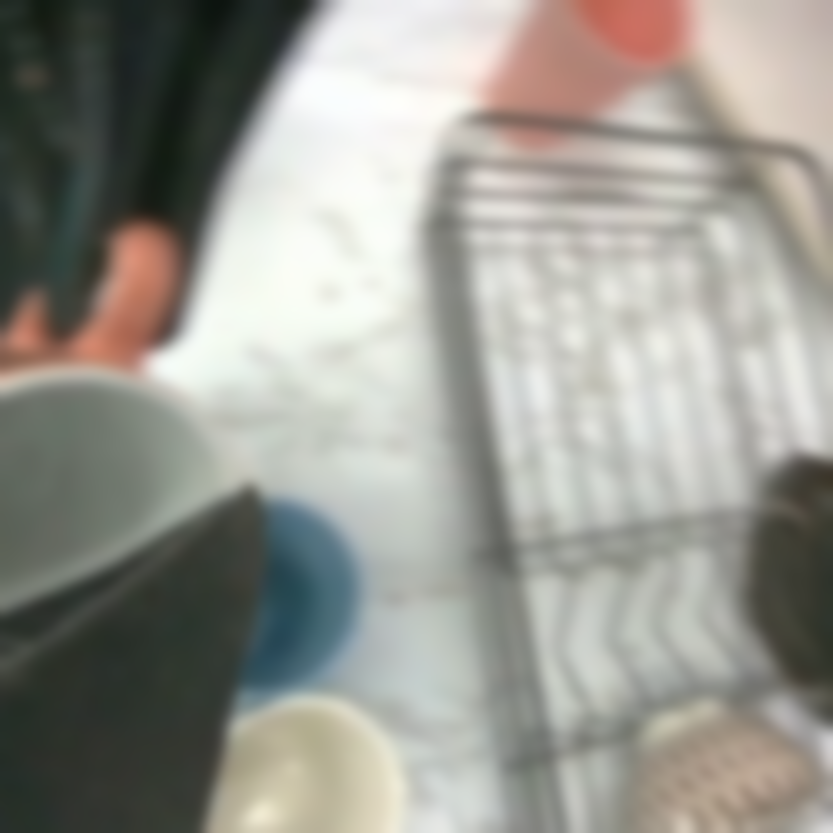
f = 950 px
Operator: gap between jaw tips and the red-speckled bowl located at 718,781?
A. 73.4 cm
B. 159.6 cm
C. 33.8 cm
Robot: C. 33.8 cm
